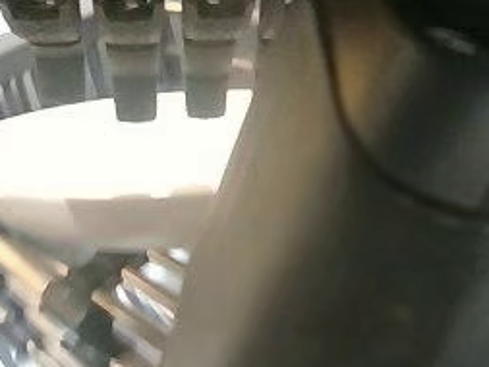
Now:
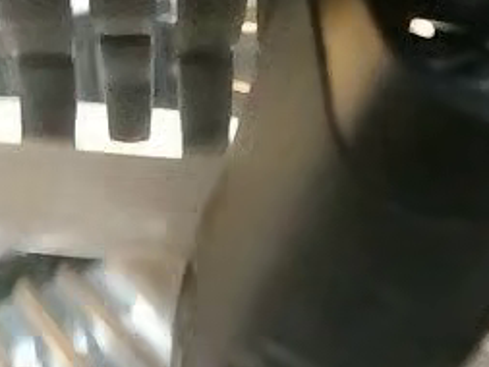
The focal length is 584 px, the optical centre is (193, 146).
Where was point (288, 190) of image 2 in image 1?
on the gripper
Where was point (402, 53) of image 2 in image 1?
on the gripper
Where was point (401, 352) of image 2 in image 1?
on the gripper
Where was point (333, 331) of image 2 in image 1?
on the gripper
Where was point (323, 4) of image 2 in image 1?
on the gripper
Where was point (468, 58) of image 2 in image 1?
on the gripper
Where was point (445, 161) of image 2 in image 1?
on the gripper
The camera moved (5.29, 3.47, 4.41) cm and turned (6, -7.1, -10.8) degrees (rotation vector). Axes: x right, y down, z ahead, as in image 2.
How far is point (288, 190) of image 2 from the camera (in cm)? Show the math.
In image 1: it moves with the camera, so can't triangulate
Depth ≈ 6.2 cm
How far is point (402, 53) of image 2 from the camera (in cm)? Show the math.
In image 1: it moves with the camera, so can't triangulate
Depth ≈ 5.0 cm
